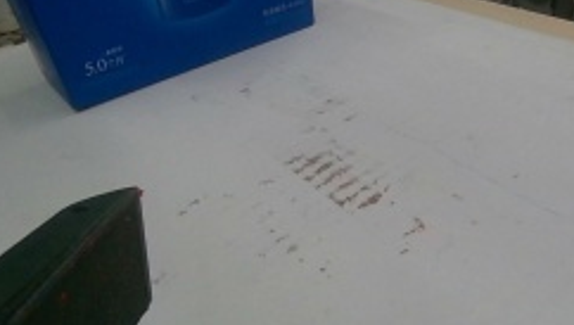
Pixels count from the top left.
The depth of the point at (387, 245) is 29 centimetres.
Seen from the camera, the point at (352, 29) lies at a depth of 56 centimetres.
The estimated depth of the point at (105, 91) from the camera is 50 centimetres.
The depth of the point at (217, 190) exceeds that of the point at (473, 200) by 5 centimetres.
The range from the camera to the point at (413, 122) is 39 centimetres.
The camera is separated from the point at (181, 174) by 38 centimetres.
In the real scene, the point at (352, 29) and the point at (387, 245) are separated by 33 centimetres, point to point.
